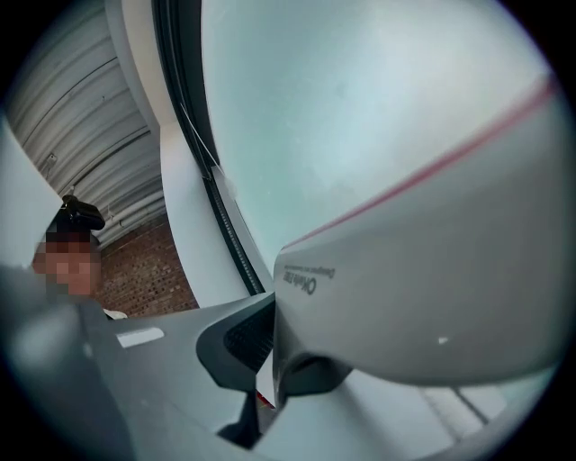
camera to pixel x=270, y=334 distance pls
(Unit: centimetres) About 8.6 centimetres.
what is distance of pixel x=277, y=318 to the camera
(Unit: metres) About 0.089 metres.
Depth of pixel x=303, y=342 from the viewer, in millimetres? About 65 millimetres.
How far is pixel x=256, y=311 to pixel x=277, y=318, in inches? About 0.9 inches.
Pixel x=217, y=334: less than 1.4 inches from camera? No.
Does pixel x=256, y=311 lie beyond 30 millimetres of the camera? Yes.
